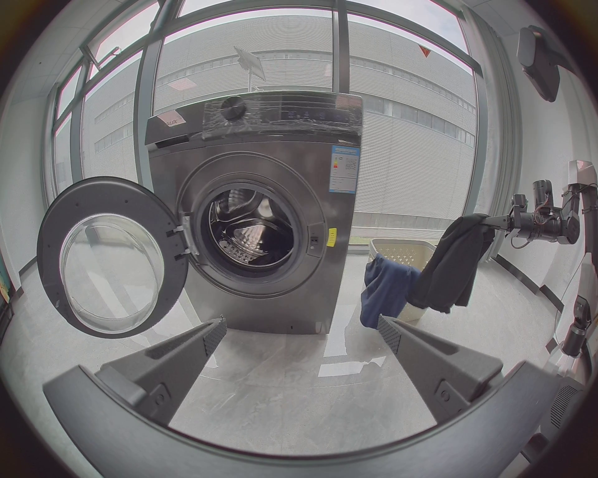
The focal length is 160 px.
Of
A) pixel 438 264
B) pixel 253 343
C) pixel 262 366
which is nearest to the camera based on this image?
pixel 438 264

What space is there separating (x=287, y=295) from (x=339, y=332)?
35.0 cm

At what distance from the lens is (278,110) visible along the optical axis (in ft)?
0.96

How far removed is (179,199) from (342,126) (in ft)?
1.51

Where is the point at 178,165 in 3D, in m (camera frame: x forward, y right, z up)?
(0.344, -0.317, 0.196)

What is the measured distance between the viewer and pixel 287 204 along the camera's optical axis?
0.40m

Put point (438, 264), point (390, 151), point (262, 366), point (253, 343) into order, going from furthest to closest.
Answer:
1. point (390, 151)
2. point (253, 343)
3. point (262, 366)
4. point (438, 264)

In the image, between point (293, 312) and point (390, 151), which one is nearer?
point (293, 312)

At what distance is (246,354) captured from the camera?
1.783 feet

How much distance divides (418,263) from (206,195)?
1.01 meters

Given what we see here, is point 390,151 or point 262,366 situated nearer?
point 262,366

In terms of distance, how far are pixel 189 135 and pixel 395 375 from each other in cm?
101.7

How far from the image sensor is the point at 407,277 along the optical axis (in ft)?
1.63

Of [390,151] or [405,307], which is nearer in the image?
[405,307]

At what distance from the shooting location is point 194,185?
1.233 ft

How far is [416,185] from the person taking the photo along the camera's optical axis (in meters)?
1.11

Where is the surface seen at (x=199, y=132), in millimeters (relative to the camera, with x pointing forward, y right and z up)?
(303, -234, 254)

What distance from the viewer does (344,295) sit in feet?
2.86

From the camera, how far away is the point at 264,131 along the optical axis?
1.023 feet

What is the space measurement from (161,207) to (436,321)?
1.25 meters

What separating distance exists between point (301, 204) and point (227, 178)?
0.646 ft

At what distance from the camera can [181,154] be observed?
1.088 feet

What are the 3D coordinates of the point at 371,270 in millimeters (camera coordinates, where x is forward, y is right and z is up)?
(631, 301, -132)
